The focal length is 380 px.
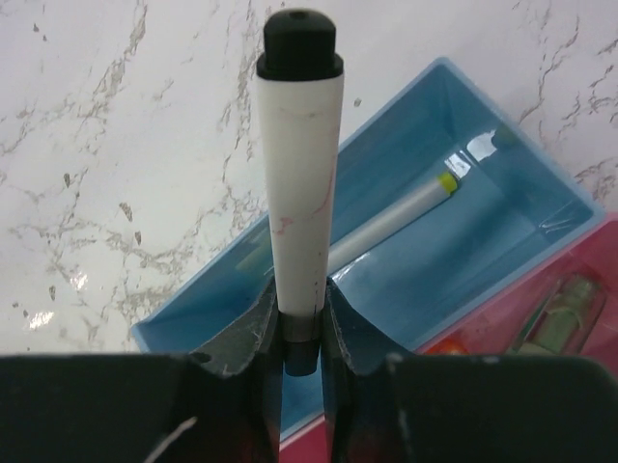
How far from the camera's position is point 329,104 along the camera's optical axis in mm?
58

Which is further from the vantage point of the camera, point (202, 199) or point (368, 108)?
point (202, 199)

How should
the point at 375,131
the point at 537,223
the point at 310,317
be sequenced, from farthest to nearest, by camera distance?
the point at 537,223 > the point at 375,131 > the point at 310,317

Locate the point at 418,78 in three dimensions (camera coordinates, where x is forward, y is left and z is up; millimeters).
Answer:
(132, -39, 54)

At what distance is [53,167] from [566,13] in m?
0.338

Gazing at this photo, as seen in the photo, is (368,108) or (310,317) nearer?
(310,317)

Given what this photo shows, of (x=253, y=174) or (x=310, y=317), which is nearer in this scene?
(x=310, y=317)

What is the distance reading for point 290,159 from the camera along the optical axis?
0.065m

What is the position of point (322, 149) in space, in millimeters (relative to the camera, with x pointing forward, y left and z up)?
(64, -3, 14)

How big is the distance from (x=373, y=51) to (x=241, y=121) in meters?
0.087

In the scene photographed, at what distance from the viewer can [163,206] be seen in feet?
0.824

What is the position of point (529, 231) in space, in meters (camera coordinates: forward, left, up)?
(0.177, -0.105, 0.001)

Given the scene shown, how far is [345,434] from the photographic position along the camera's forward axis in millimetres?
63

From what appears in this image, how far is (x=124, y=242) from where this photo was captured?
0.857 ft

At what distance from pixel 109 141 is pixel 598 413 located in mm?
299

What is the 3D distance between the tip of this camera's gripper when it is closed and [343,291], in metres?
0.064

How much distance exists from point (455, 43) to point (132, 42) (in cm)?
21.4

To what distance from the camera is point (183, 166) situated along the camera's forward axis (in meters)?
0.247

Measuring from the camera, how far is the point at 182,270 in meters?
0.246

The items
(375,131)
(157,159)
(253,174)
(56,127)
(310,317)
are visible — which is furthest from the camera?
(56,127)

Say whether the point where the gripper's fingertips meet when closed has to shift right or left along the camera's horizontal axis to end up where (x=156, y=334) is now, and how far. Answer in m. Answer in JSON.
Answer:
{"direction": "left", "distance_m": 0.065}

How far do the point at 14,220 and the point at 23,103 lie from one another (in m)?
0.093

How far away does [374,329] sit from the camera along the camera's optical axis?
9.2 centimetres

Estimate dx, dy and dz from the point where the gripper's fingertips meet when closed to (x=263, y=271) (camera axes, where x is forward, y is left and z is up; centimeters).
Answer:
(5.7, 2.2, -0.1)

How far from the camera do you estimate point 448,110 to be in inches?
6.35

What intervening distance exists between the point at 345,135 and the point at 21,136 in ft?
0.857

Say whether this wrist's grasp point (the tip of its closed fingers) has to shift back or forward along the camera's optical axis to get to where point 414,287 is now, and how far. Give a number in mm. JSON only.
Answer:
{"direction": "forward", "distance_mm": 47}
